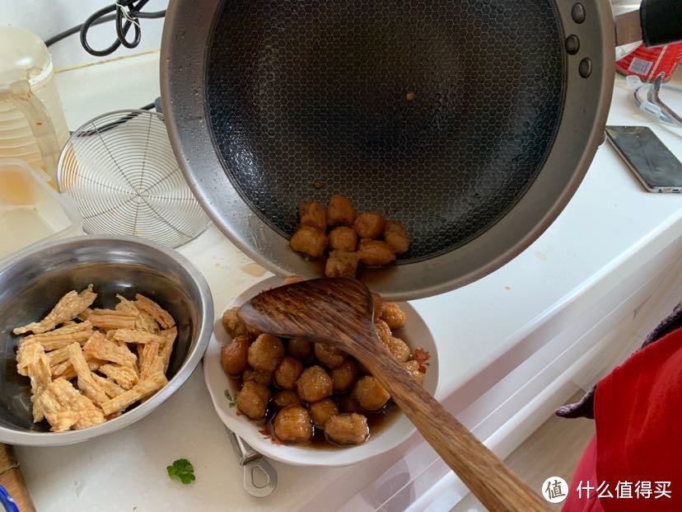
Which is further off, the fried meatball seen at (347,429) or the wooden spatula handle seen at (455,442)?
the fried meatball

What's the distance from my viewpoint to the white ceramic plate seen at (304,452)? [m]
0.661 m

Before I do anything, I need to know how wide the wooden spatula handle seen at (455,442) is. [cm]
2.7 cm

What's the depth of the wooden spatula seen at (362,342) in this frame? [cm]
66.4 cm

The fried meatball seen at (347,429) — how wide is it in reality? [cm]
3.8 cm

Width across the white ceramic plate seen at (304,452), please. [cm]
19.3 cm

